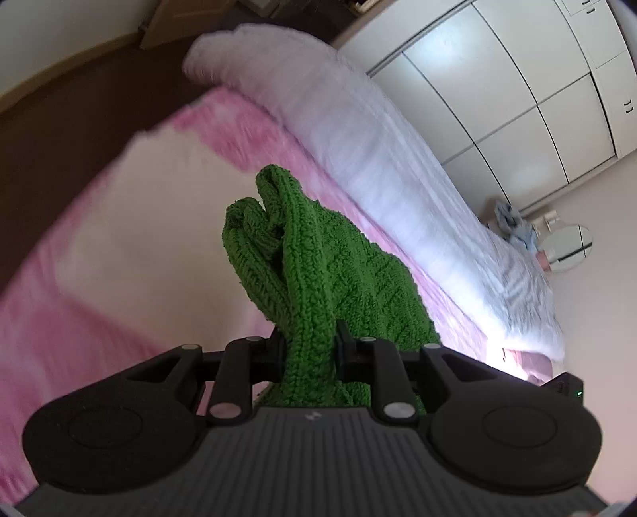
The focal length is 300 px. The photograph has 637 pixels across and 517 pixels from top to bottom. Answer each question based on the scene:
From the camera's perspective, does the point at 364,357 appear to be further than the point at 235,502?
Yes

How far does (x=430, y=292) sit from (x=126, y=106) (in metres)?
1.307

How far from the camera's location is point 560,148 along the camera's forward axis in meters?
1.575

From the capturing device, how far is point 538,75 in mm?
1275

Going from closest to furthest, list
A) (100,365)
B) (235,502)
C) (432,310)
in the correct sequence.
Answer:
(235,502)
(100,365)
(432,310)

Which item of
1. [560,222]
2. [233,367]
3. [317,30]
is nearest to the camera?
[233,367]

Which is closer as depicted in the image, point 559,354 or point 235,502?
point 235,502

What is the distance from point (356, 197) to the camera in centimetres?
69.6

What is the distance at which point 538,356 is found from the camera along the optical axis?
39.98 inches

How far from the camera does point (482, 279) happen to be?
2.982ft

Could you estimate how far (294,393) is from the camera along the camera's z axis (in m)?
0.101

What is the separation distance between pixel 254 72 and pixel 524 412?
2.164ft

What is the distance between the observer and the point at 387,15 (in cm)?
135.9

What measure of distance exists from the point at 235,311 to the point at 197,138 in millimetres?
283

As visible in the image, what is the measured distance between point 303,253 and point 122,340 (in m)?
0.247

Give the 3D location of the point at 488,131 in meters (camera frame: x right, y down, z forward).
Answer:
(1.247, -0.885, 1.741)

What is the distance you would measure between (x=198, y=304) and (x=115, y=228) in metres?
0.135

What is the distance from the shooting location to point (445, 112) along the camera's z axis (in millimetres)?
1749

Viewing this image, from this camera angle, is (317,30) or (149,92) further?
(317,30)

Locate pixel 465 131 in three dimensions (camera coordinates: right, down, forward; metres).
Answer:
(1.080, -0.883, 1.807)

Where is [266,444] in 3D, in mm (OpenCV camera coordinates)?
(-9, 38, 50)

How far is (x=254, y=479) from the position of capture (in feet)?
0.134

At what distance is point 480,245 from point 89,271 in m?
1.202
